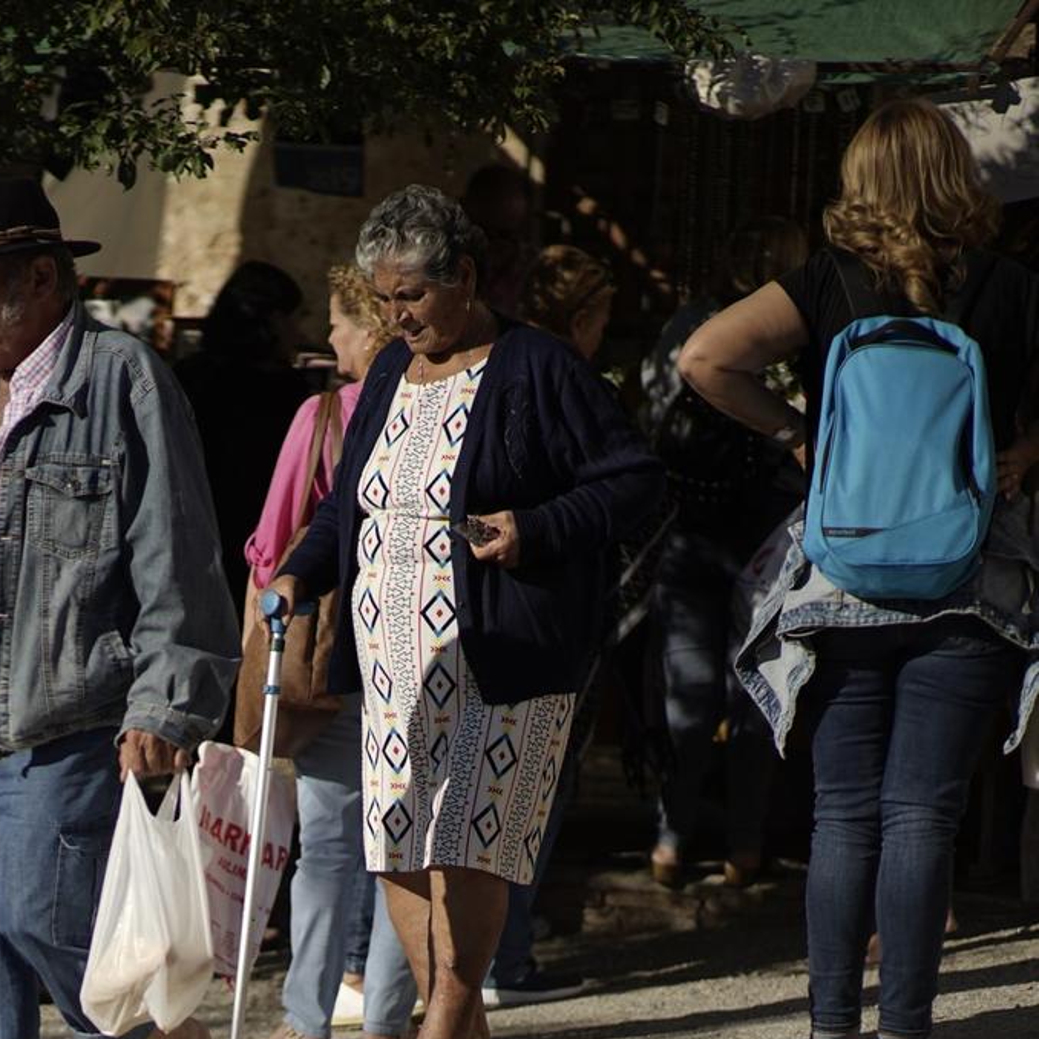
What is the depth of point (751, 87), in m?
15.562
